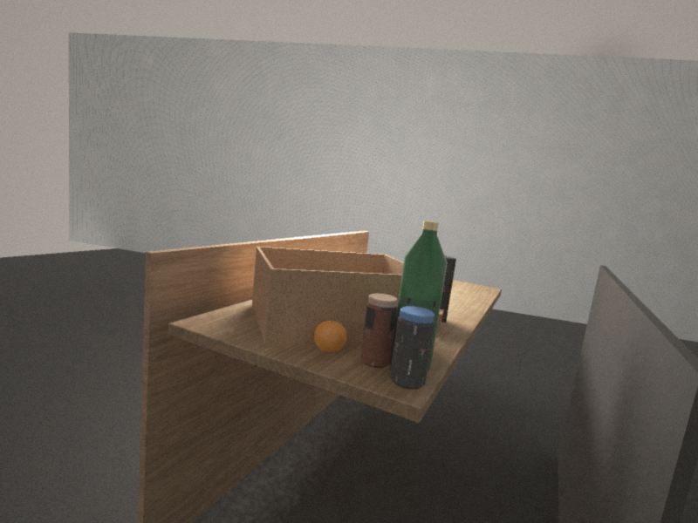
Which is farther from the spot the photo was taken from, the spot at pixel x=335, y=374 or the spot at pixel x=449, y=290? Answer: the spot at pixel x=449, y=290
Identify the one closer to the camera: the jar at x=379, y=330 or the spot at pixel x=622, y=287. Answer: the jar at x=379, y=330
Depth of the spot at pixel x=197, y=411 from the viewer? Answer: 119.5 cm
